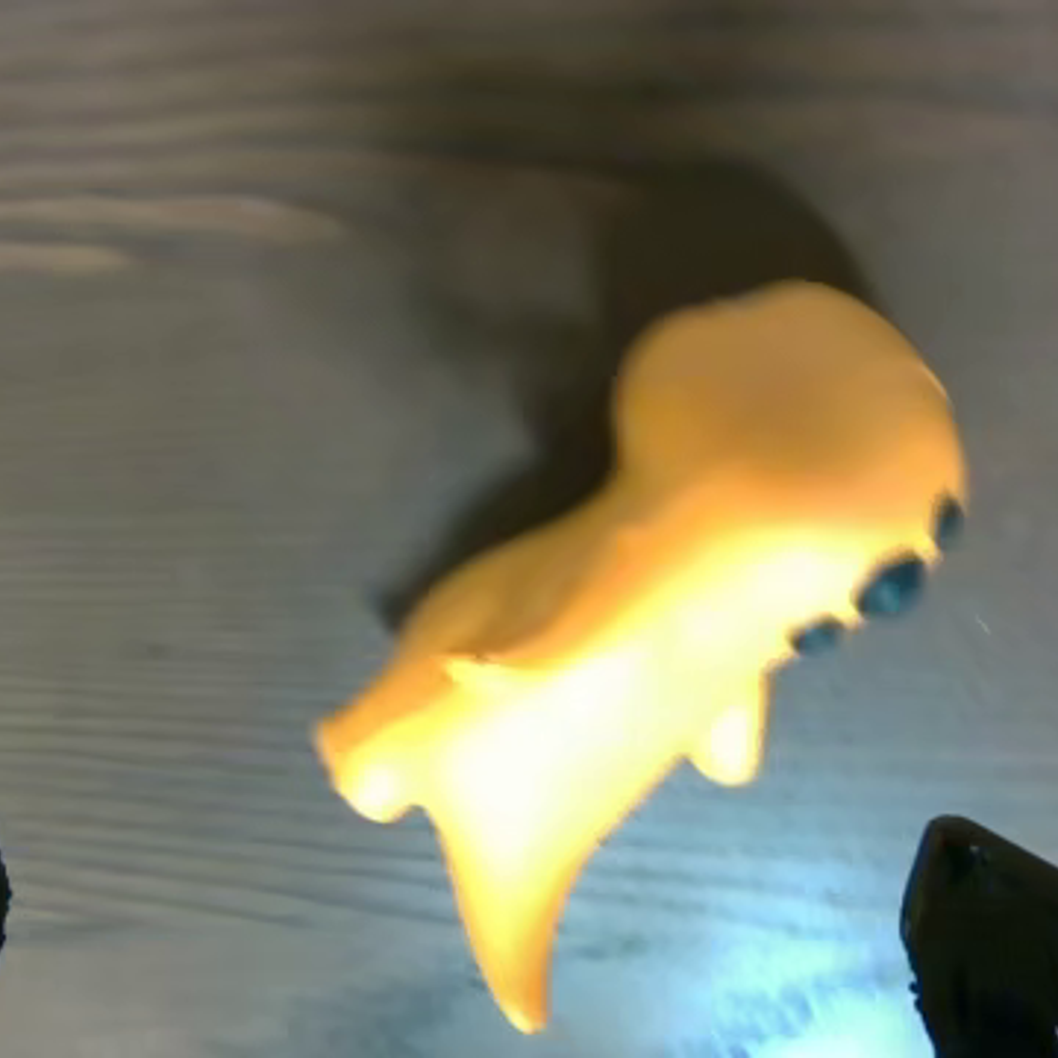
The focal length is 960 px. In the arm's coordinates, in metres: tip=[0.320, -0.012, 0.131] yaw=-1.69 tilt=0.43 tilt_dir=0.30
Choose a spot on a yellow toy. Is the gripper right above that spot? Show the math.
Yellow toy: at (595, 645)
Where the gripper would land: (508, 695)
Offset right in the picture ≈ 0.015 m
Offset up in the picture ≈ 0.011 m
Picture right, in the arm's axes = (cos(yaw), sin(yaw)) = (cos(-1.69), sin(-1.69)) = (-0.119, -0.993)
Picture up, in the arm's axes = (-sin(yaw), cos(yaw)) = (0.993, -0.119)
Move = offset right · picture right + offset up · picture up = 0.015 · (-0.119, -0.993) + 0.011 · (0.993, -0.119) = (0.009, -0.016) m
New position = tip + move = (0.320, -0.012) + (0.009, -0.016) = (0.329, -0.028) m
Distance to move = √(0.009² + (-0.016)²) = 0.018 m
Lined up (within 0.02 m)? 0.018 < 0.02, so yes
